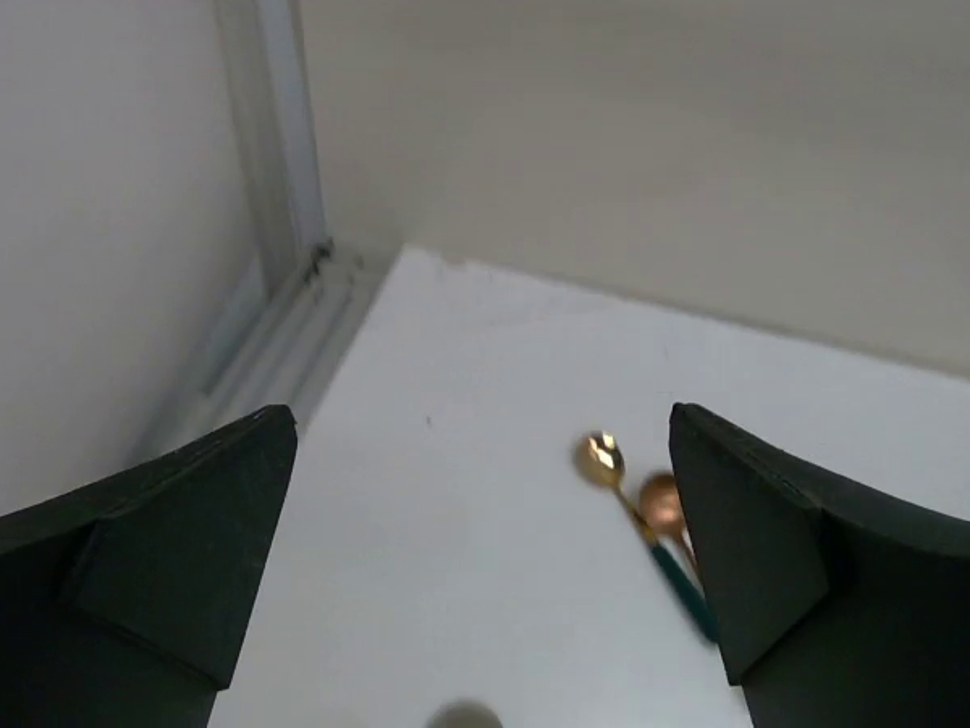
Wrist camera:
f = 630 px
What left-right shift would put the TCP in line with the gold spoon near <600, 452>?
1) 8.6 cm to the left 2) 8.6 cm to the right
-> 2
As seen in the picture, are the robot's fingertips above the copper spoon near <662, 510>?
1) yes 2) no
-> 1
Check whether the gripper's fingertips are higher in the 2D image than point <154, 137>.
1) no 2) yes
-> 1
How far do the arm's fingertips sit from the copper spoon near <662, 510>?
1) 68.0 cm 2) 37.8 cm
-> 2
